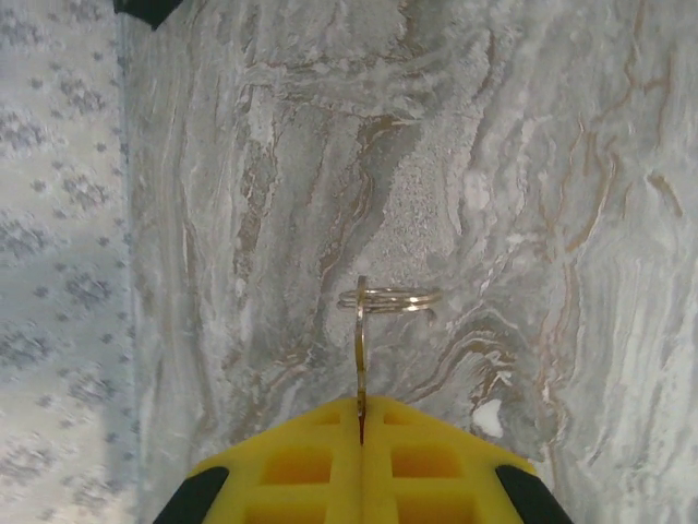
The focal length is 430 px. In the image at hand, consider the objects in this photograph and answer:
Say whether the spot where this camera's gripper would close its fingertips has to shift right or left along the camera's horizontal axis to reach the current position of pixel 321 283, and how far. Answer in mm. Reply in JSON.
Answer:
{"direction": "left", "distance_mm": 26}

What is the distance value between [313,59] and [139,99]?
0.273 metres

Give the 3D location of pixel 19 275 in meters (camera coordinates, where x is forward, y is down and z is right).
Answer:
(0.443, 0.014, -0.351)

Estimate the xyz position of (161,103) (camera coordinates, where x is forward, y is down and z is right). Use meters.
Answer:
(0.463, -0.174, -0.210)

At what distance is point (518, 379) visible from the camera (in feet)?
0.781

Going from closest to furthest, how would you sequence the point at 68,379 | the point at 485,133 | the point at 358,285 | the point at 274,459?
1. the point at 274,459
2. the point at 485,133
3. the point at 358,285
4. the point at 68,379

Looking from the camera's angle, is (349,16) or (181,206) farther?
(181,206)

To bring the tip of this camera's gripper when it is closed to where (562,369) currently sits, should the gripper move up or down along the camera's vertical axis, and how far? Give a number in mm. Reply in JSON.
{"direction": "down", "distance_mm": 21}

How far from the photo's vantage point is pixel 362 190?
30.3cm

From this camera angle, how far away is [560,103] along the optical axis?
0.226 m

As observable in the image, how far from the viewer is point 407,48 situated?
282mm

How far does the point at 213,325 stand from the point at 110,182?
0.259 metres

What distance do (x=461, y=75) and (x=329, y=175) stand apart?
0.115 meters

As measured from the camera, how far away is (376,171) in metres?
0.296

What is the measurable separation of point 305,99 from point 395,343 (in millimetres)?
199

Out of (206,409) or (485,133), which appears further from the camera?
(206,409)

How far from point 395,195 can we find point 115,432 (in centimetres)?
44.9

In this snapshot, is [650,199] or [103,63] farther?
[103,63]

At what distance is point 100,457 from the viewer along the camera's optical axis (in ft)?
1.595

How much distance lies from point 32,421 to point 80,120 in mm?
341

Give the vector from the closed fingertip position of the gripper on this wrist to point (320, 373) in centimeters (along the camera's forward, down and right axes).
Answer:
(23.2, 4.9, -2.7)

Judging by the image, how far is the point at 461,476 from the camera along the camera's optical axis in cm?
6.4

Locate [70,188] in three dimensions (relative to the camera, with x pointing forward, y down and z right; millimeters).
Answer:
(489, -86, -328)

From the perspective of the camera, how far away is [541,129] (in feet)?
0.760

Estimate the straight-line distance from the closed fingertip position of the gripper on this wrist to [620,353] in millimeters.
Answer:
175

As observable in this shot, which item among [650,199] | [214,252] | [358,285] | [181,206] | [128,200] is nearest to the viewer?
[650,199]

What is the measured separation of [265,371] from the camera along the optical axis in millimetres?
362
